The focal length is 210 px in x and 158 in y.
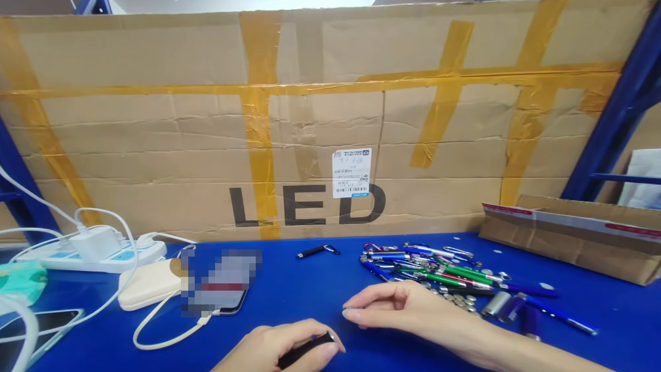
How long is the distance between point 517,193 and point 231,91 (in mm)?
661

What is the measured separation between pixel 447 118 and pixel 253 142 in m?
0.358

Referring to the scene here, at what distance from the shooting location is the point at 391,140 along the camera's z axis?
43.3 centimetres

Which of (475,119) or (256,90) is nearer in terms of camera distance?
(256,90)

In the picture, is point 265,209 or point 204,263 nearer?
point 204,263

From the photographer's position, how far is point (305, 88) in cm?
38.2

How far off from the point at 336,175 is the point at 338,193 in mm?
52

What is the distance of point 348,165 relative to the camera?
17.07 inches

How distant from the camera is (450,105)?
1.428 feet

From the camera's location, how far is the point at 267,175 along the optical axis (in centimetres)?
40.7

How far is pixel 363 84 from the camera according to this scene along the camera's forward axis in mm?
401

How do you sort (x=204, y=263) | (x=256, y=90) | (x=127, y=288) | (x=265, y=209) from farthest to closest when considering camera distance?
(x=265, y=209) → (x=256, y=90) → (x=204, y=263) → (x=127, y=288)

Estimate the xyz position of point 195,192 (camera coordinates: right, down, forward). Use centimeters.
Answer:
(-27.9, 1.5, 38.4)

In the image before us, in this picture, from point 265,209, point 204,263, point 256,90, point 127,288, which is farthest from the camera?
point 265,209

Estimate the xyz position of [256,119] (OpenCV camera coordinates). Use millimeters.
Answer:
(-135, -157, 369)

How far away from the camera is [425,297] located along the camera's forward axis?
0.685ft

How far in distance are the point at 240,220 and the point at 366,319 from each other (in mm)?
340

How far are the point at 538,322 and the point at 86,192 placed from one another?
0.742m

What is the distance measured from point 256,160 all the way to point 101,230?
0.317 m

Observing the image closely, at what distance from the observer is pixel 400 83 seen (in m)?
0.412

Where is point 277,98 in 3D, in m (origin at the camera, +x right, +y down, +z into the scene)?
(-0.096, -0.202, 0.371)

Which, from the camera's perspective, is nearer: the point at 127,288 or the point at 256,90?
the point at 127,288

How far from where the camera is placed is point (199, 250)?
0.346 metres
